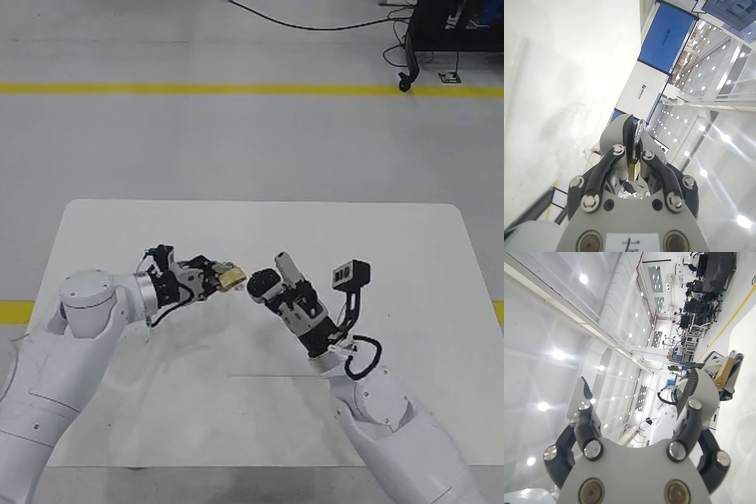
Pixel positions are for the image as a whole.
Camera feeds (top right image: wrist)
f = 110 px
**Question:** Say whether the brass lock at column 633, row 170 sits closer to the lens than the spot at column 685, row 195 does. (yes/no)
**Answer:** No.

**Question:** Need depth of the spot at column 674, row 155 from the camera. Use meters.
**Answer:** 5.654

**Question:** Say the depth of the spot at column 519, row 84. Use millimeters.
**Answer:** 128

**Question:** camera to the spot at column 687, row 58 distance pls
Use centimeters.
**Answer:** 584.0

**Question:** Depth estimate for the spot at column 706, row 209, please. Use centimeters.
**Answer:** 359.2

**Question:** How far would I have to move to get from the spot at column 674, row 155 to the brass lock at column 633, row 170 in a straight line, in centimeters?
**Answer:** 615.7

